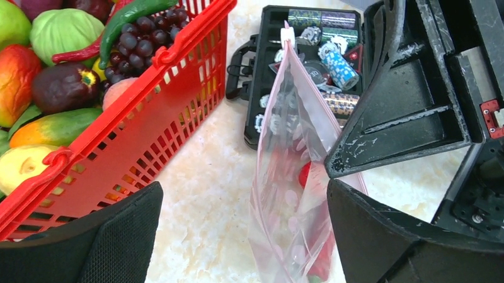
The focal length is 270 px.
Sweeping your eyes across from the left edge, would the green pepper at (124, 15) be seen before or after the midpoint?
Before

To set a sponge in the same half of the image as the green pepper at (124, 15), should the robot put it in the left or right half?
Left

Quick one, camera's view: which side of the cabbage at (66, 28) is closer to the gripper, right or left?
Right

